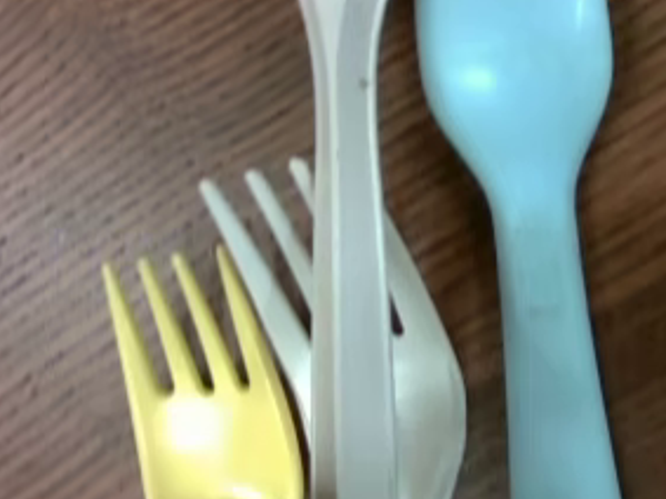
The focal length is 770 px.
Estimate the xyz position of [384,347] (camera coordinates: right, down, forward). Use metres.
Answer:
(0.007, 0.012, 0.093)

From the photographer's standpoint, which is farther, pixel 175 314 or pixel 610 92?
pixel 175 314

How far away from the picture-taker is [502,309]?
11.3 cm

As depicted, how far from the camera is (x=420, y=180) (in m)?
0.12

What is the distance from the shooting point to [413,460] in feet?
0.39

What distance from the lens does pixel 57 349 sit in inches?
5.37

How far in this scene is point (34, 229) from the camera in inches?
5.26

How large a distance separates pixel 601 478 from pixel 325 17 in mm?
77

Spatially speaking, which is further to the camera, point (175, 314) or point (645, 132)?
point (175, 314)

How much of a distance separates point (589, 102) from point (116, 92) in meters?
0.07

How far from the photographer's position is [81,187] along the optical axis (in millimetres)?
130

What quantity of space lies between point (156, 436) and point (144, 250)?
0.03 metres

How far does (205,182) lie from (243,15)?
0.084ft

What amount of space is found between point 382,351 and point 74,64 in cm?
6.9

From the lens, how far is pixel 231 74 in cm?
12.1

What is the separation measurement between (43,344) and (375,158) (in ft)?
0.23

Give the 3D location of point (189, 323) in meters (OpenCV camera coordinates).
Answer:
(-0.022, 0.012, 0.129)

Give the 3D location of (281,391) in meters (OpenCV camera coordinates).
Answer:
(-0.007, 0.022, 0.123)

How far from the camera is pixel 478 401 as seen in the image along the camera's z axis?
119 mm

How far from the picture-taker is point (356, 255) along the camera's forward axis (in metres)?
0.10
